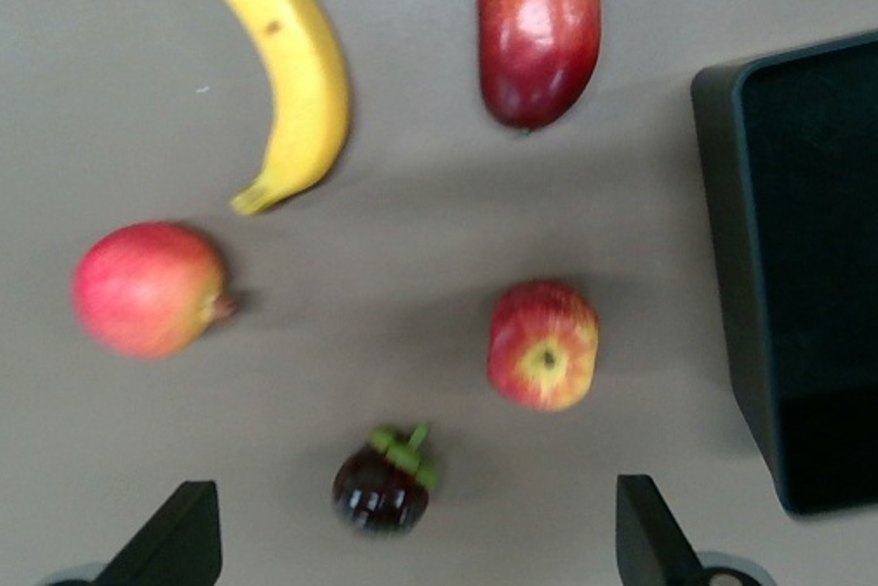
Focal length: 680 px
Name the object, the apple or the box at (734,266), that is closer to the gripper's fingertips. apple
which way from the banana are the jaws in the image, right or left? right
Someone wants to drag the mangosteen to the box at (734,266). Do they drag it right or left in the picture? right
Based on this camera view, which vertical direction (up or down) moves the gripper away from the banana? down
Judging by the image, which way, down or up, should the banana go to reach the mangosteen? down
